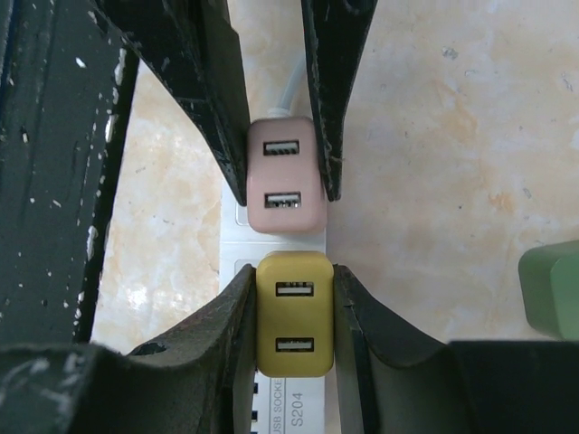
depth of the surface at (388, 320)
Measure in cm. Just the number.
=> 9.0
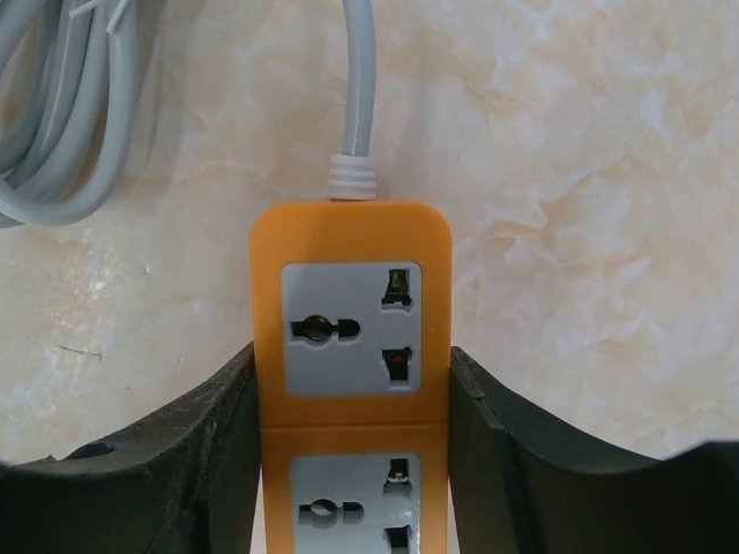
depth of the surface at (260, 401)
Measure in cm. Just the number.
=> 11.6
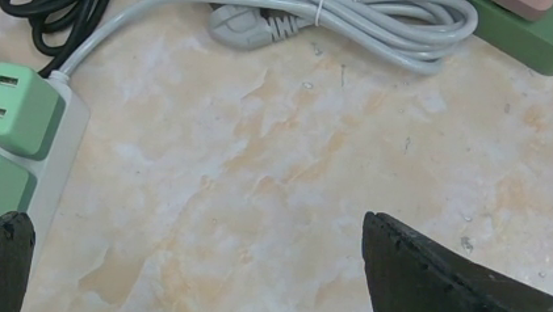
depth of the surface at (503, 211)
Measure in cm. Just the number.
=> 33.2
